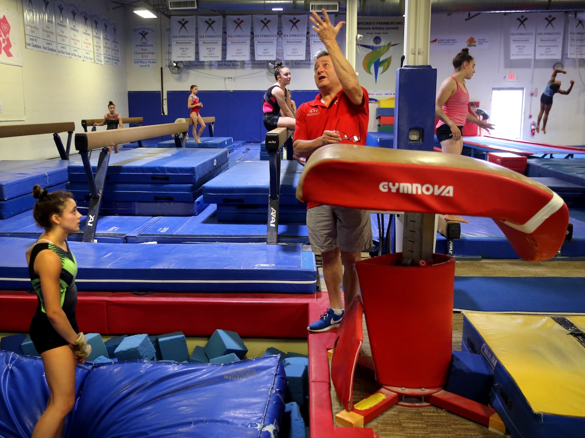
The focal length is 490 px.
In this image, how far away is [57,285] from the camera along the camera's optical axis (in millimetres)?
2000

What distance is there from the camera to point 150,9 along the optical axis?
14.0m

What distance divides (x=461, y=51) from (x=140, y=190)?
143 inches

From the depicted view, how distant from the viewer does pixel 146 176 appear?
18.1 ft

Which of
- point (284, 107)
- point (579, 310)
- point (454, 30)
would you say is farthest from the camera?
point (454, 30)

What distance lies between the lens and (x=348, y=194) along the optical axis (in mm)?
1538

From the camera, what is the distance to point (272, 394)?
229 cm

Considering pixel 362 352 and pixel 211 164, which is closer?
pixel 362 352

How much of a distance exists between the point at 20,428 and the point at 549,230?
100 inches

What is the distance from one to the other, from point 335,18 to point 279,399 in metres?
13.9

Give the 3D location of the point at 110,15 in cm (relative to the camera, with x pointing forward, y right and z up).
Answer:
(1377, -514, 576)

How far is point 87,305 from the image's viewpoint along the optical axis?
337 cm

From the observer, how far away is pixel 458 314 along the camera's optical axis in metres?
2.97

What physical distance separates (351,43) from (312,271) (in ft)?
14.5

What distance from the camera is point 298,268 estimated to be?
3420 millimetres

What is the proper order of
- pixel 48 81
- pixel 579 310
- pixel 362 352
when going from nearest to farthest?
pixel 362 352 → pixel 579 310 → pixel 48 81

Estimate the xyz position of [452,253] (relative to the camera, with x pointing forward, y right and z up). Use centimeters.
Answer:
(407, 133, -29)

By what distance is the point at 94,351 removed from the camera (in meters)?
3.11

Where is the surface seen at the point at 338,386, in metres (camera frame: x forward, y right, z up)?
(1.90, 0.18, -0.66)

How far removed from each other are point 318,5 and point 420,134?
998 cm

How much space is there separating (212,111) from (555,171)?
35.9 feet

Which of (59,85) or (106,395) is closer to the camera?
(106,395)

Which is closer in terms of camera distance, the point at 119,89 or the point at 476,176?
the point at 476,176
